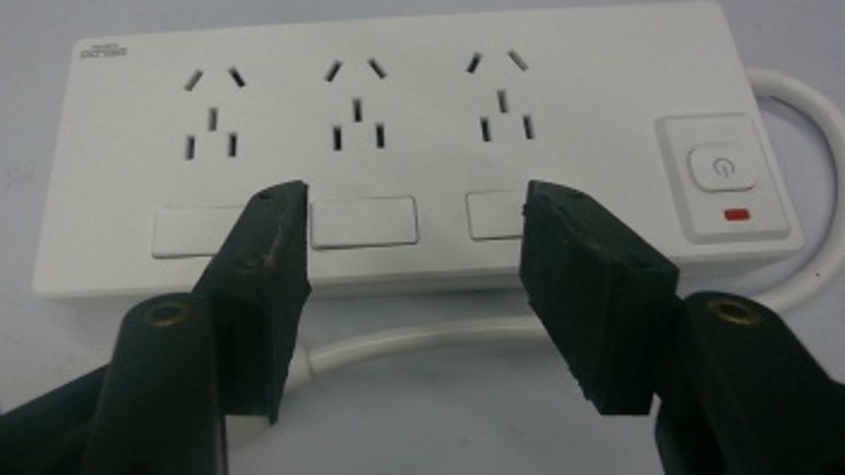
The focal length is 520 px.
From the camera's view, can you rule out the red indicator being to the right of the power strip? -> no
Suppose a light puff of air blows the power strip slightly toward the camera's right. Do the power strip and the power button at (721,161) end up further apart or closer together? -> closer together
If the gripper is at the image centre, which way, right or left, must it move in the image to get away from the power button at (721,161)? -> left
